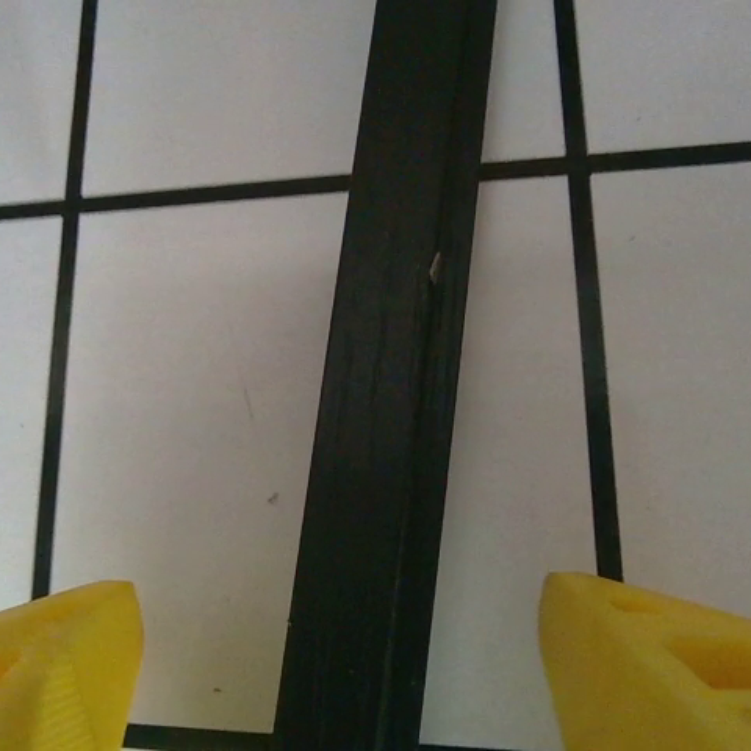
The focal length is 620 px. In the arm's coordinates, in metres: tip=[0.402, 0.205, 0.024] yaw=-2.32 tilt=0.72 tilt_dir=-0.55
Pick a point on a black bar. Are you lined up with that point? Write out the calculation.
Black bar: at (340, 695)
Spot straight below the gripper: (340, 607)
Gap right in the picture ≈ 0.000 m
Gap up in the picture ≈ -0.013 m
Picture right, in the arm's axes = (cos(yaw), sin(yaw)) = (cos(-2.32), sin(-2.32)) = (-0.681, -0.732)
Picture up, in the arm's axes = (-sin(yaw), cos(yaw)) = (0.732, -0.681)
Move = gap right × picture right + gap up × picture up = 0.000 × (-0.681, -0.732) + (-0.013) × (0.732, -0.681) = (-0.010, 0.009) m
Goal = tip + move = (0.402, 0.205) + (-0.010, 0.009) = (0.392, 0.214) m
Length of the move = √((-0.010)² + 0.009²) = 0.013 m
Lined up (within 0.02 m)? 0.013 < 0.02, so yes
